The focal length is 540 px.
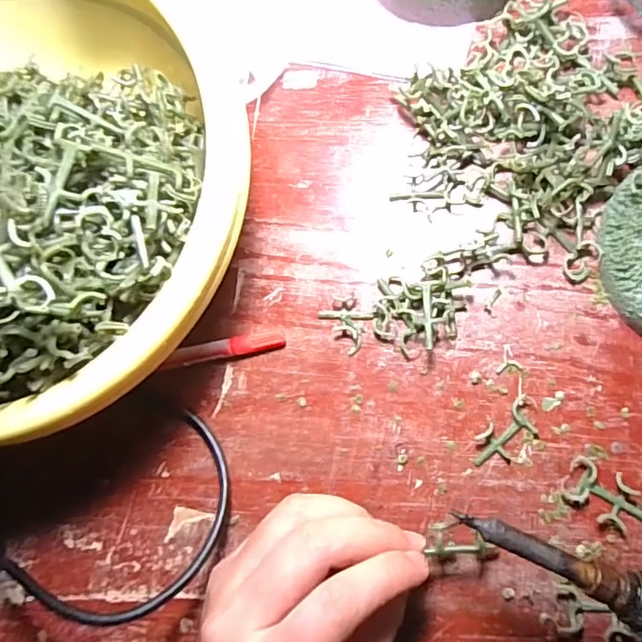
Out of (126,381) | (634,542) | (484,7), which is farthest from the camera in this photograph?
(484,7)

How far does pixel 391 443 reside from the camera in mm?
278

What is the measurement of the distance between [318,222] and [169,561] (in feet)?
0.629

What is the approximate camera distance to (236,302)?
303mm

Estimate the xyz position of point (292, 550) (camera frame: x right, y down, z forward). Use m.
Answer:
(-0.010, 0.090, 0.222)

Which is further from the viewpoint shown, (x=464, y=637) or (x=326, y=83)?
(x=326, y=83)

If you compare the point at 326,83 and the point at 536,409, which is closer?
the point at 536,409

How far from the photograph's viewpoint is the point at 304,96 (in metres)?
0.307

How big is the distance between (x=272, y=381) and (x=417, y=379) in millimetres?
77

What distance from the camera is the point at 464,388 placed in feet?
0.893

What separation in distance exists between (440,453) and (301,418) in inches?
2.92

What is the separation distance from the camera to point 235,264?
304 millimetres

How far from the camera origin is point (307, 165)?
0.303m

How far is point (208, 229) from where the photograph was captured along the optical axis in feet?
0.732

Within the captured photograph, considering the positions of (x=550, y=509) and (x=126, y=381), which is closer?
(x=126, y=381)

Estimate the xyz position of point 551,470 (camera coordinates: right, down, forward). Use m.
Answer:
(0.115, 0.073, 0.260)

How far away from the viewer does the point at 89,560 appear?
30.6cm

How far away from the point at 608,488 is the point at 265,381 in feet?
0.591

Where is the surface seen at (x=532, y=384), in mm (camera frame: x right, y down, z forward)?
(108, 32, 265)

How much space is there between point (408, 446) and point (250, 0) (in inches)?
10.63

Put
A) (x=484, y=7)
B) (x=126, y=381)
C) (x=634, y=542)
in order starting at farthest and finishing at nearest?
(x=484, y=7), (x=634, y=542), (x=126, y=381)

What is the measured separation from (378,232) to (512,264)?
0.242 ft

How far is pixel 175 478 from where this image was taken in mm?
300
